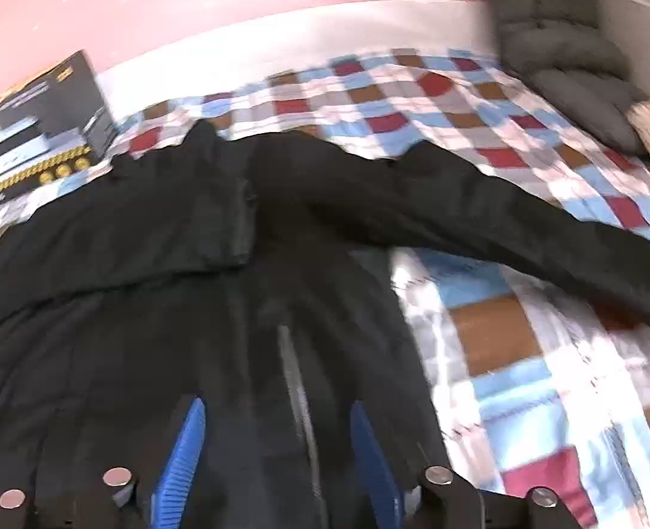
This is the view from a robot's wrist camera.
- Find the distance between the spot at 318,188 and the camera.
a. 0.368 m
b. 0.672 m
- a.
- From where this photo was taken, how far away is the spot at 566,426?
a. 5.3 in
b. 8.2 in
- b.
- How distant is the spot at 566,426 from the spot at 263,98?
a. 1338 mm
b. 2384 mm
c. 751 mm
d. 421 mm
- c.
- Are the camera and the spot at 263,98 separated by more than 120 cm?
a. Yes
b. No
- b.
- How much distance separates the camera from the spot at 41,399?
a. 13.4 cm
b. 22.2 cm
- b.
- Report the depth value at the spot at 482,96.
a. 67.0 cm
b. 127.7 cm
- a.
